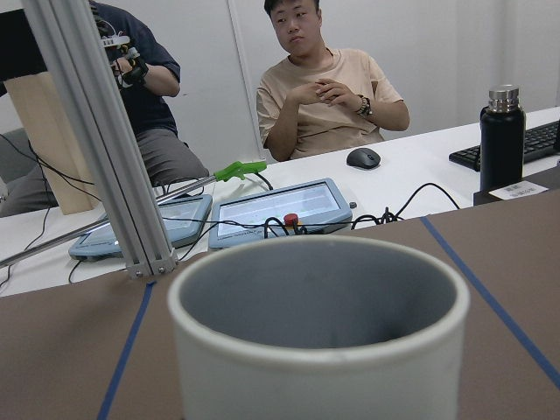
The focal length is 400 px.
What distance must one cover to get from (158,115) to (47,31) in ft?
3.67

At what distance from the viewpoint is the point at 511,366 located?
347 mm

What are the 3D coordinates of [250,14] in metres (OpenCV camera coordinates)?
(-0.165, -1.052, 2.190)

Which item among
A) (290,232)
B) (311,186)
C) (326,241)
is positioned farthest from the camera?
(311,186)

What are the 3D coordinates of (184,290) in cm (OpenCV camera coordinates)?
(-3.1, 2.6, 12.9)

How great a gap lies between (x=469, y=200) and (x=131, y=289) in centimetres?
66.4

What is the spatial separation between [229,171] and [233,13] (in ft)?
4.84

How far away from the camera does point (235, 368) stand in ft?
0.32

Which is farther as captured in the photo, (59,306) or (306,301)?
(59,306)

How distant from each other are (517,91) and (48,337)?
2.635 feet

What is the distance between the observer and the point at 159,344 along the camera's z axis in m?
0.46

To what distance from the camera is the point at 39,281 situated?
851 millimetres

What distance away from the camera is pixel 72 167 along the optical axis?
45.45 inches

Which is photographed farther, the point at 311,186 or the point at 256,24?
the point at 256,24

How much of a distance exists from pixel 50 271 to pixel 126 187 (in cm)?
49.9

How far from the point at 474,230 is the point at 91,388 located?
0.50 m

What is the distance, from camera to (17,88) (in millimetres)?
1055

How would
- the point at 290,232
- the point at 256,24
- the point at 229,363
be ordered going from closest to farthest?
the point at 229,363, the point at 290,232, the point at 256,24

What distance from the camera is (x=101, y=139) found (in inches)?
19.44

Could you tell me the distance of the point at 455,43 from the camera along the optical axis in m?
2.40

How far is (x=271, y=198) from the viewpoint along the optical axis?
96.1cm

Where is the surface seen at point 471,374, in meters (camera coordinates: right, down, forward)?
(0.163, 0.142, 0.347)

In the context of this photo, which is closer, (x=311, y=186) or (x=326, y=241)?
(x=326, y=241)
